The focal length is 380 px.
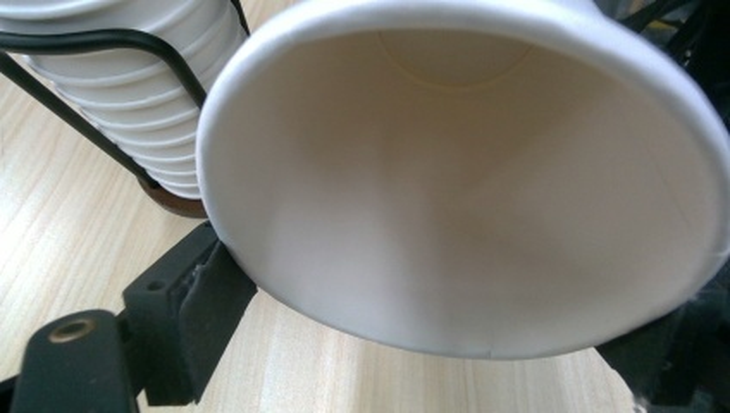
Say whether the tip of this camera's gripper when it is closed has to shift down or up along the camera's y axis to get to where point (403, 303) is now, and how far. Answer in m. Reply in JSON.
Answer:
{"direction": "down", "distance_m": 0.018}

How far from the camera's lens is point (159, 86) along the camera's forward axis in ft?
0.501

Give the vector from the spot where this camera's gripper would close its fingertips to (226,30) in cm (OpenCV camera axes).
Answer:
(-7.2, -8.6, 5.2)

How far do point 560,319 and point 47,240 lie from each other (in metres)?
0.285

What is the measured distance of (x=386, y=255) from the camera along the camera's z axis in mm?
100

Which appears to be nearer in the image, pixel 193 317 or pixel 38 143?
pixel 193 317

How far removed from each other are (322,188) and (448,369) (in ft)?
0.473

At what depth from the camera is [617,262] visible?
71mm

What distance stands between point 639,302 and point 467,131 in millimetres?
52

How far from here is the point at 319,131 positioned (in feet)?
0.284

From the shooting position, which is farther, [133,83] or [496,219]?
[133,83]

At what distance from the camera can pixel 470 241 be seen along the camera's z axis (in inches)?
3.85

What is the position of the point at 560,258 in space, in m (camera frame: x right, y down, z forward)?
(0.043, 0.012, 0.083)

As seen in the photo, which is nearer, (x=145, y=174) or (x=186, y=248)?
(x=186, y=248)

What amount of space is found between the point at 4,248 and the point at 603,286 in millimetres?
312

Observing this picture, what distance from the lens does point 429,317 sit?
0.097 metres

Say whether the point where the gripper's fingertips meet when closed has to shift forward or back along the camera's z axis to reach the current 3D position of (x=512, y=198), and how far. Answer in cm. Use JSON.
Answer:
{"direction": "back", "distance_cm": 2.2}

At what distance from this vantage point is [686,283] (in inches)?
2.33

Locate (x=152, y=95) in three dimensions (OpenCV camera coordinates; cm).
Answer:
(-8.9, -4.7, 15.6)

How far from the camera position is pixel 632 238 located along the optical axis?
2.66 inches

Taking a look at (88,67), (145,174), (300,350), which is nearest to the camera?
(88,67)

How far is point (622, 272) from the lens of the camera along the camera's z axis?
0.070 metres

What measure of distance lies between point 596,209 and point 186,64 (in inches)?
5.88

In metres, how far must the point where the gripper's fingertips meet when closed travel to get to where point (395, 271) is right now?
0.017

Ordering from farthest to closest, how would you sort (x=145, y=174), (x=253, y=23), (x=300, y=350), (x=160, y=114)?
(x=253, y=23), (x=145, y=174), (x=300, y=350), (x=160, y=114)

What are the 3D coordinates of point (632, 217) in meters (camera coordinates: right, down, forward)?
(0.048, 0.002, 0.067)

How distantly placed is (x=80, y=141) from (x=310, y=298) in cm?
27.1
